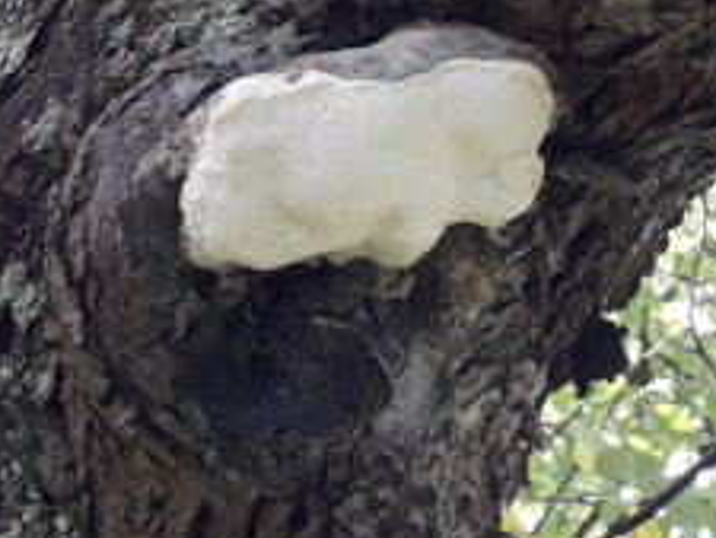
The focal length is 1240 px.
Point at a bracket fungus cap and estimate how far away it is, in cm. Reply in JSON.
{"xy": [367, 151], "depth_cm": 33.7}
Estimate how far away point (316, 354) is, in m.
0.346
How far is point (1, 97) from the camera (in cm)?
39.7
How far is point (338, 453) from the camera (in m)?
0.339
